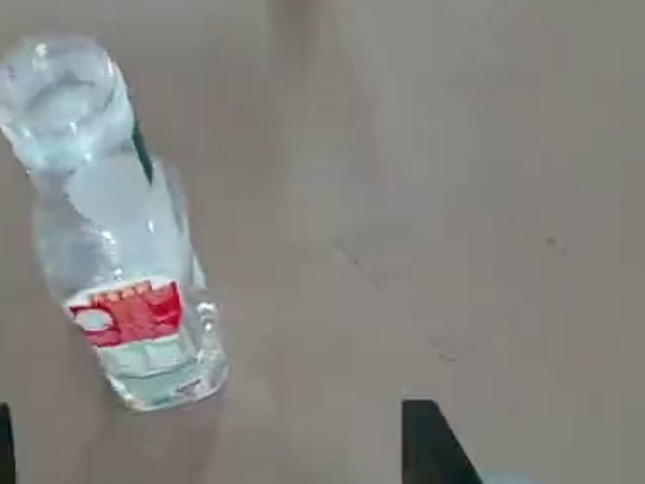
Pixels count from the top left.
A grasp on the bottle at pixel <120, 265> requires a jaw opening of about 61 mm.
